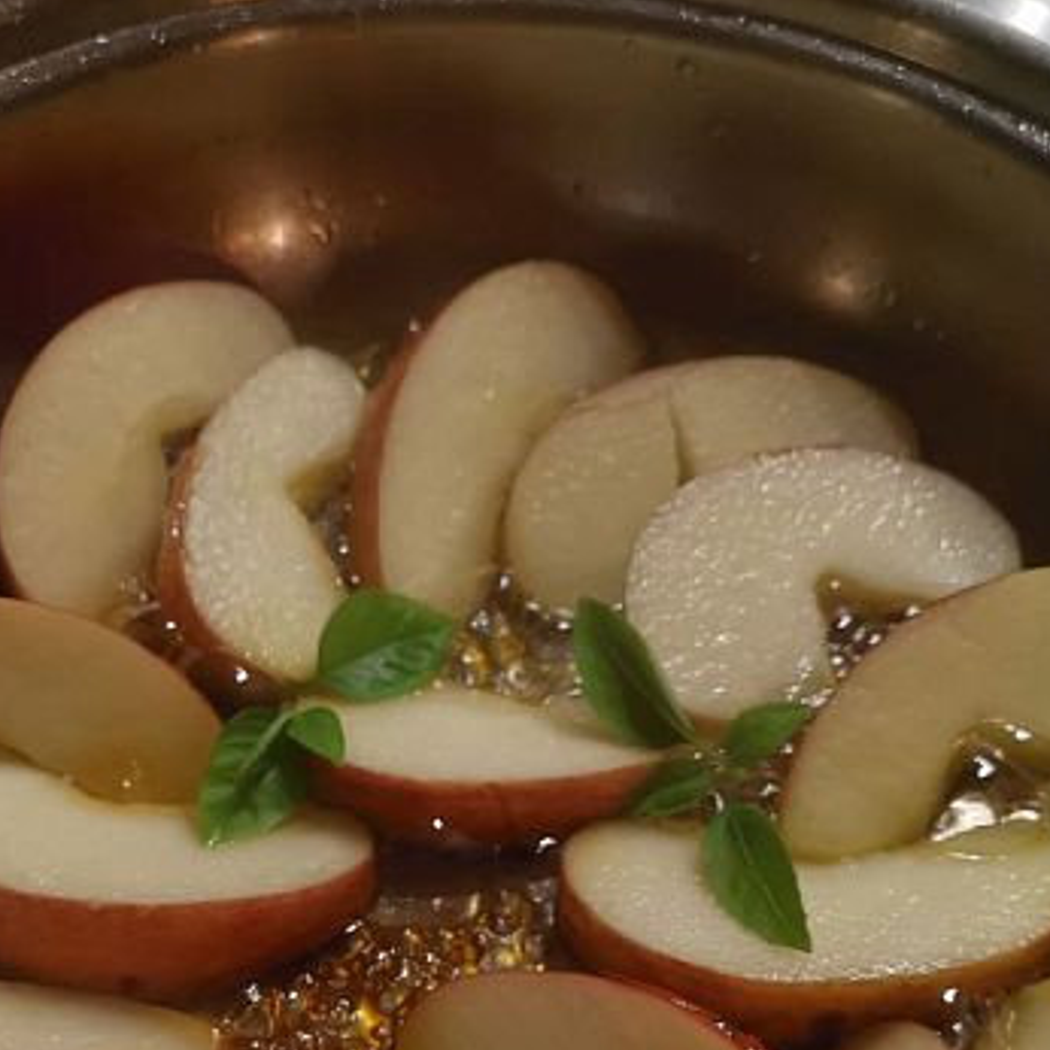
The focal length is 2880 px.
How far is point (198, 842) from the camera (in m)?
0.39
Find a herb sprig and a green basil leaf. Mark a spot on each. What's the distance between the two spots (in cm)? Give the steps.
Herb sprig: at (699, 772), depth ≈ 39.3 cm
Green basil leaf: at (626, 681), depth ≈ 39.4 cm
Offset in the image plane ≈ 1.6 cm
Depth offset = 39.4 - 39.3 = 0.1 cm
Total distance = √(offset in the image plane² + depth offset²) = √(1.6² + 0.1²) = 1.6 cm
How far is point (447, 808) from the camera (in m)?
0.39
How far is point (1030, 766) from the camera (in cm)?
40.2
